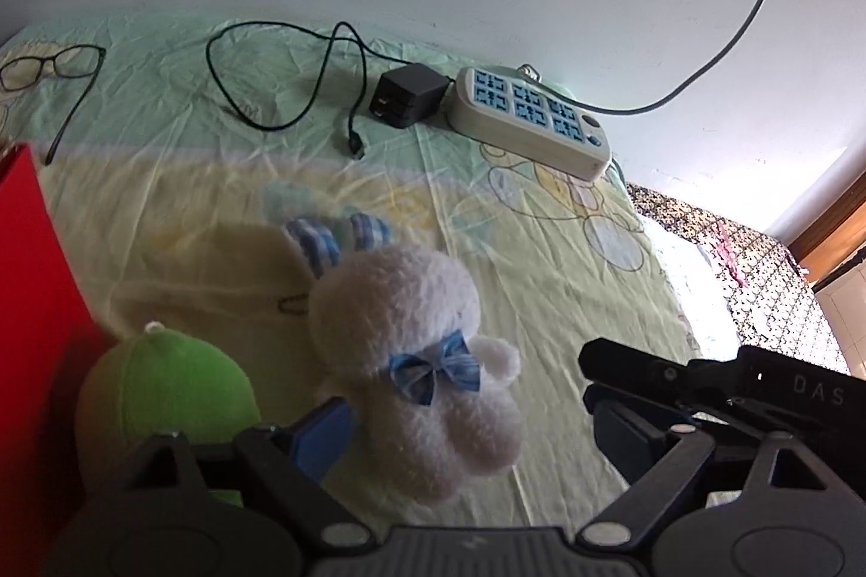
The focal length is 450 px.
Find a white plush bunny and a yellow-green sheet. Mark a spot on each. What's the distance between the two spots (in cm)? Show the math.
White plush bunny: at (416, 366), depth: about 18.4 cm
Yellow-green sheet: at (554, 282), depth: about 32.2 cm
Difference across the image: about 9.0 cm
Depth difference = 32.2 - 18.4 = 13.8 cm
Total distance = sqrt(difference across the image^2 + depth difference^2) = sqrt(9.0^2 + 13.8^2) = 16.5 cm
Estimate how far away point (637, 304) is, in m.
0.349
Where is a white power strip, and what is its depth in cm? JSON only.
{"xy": [530, 120], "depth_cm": 38.9}
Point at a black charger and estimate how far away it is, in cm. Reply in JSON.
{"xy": [410, 93], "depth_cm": 33.5}
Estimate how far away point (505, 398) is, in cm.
20.2
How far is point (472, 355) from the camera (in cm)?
19.9
